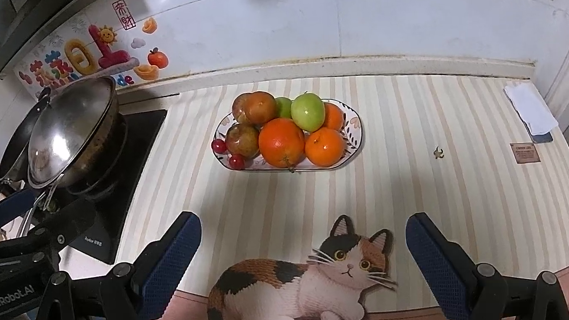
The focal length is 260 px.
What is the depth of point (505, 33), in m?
0.430
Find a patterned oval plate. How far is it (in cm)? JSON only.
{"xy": [351, 131], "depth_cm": 45.9}
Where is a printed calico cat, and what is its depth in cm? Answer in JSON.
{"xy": [267, 293], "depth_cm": 32.9}
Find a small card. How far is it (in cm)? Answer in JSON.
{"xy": [525, 152], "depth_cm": 38.6}
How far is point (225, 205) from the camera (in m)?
0.427
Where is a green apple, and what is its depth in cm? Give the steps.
Location: (307, 111)
Edge pixels: (297, 96), (319, 127)
Size in pixels = √((319 − 297)² + (127 − 96)²) = 38 px
Real size ≈ 5.9 cm
Depth = focal length × real size / size in pixels = 260 × 5.9 / 38 = 40.4 cm
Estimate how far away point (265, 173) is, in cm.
45.5
